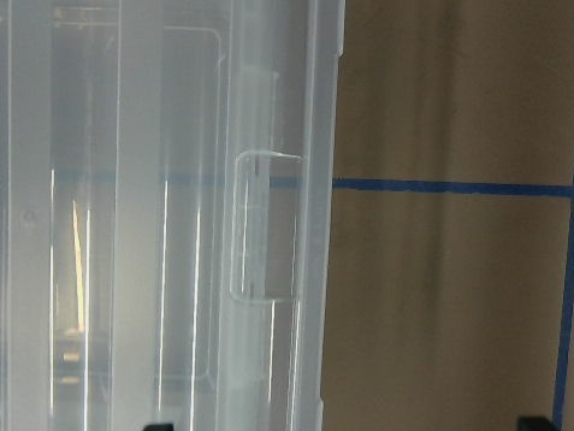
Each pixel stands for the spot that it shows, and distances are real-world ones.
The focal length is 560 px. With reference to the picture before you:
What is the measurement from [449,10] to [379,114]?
10.6 centimetres

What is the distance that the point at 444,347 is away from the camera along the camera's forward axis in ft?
1.66

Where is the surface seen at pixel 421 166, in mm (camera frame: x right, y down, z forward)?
(119, -43, 493)

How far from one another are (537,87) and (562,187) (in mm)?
91

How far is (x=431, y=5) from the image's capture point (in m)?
0.48

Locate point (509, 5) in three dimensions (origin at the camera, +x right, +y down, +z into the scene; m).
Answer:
(0.191, -0.180, 0.480)

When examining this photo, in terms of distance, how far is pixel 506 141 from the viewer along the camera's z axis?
1.607ft

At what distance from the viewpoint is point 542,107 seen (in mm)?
487

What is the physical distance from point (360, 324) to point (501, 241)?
0.482ft

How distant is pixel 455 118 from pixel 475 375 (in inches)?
9.21

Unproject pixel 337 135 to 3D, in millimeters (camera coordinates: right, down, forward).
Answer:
(44, -70, 491)

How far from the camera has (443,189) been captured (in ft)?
1.62

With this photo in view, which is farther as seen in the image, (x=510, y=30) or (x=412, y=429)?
(x=412, y=429)

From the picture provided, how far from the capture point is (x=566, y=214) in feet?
1.62

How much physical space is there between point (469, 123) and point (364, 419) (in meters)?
0.28

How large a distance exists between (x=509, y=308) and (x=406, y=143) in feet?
0.58

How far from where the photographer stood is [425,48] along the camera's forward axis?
1.589ft

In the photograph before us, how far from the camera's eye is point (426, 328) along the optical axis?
50.5cm

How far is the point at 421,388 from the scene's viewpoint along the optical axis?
1.673ft
